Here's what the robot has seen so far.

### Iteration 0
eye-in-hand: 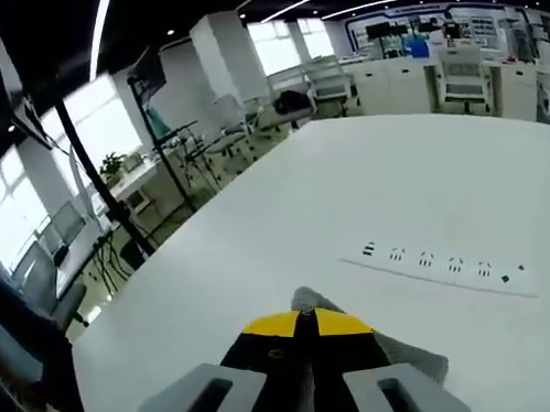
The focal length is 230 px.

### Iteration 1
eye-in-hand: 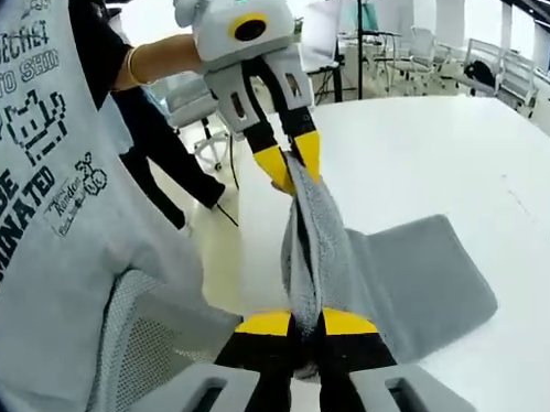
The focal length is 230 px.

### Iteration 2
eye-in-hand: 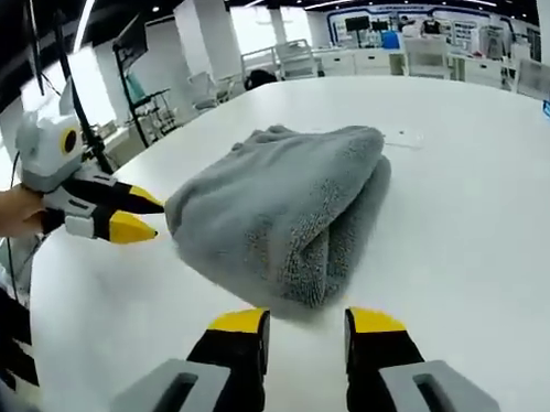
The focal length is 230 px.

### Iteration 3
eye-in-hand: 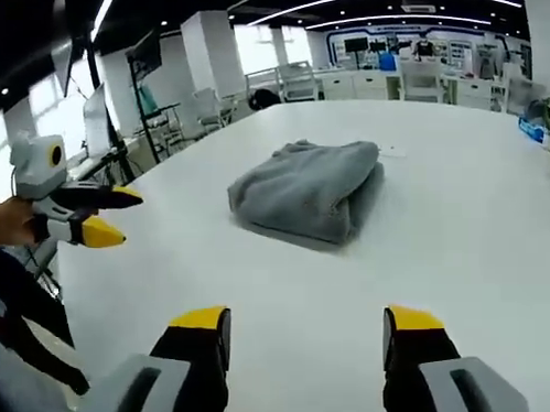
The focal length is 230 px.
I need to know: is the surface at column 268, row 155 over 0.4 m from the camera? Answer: yes
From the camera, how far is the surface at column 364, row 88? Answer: 2.3 m
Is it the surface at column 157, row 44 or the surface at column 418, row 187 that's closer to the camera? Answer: the surface at column 418, row 187
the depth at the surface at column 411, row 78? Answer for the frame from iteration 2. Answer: 0.6 m
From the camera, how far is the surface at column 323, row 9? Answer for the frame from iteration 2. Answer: 5.0 m
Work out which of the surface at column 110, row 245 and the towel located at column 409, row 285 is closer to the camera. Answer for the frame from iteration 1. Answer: the surface at column 110, row 245
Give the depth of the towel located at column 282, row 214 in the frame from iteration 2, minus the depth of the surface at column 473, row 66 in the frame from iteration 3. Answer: -1.7 m
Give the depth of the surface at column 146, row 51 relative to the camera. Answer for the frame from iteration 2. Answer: 1.2 m
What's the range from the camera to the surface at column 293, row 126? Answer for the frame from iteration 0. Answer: 2.4 m
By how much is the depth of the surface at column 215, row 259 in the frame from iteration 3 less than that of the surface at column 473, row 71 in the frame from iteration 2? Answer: 1.1 m
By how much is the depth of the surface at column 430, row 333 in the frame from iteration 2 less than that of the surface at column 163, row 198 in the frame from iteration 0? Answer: 2.8 m
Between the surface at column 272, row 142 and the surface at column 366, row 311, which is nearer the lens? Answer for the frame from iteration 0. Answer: the surface at column 366, row 311
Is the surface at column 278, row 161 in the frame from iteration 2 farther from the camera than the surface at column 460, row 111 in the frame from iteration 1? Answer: no
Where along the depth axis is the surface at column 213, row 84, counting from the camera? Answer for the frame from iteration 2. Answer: 3.1 m
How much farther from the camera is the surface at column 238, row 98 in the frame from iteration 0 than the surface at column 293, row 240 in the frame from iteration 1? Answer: 3.6 m
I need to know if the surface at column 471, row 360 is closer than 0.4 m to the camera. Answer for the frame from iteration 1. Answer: yes
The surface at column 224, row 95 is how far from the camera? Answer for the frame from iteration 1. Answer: 0.2 m
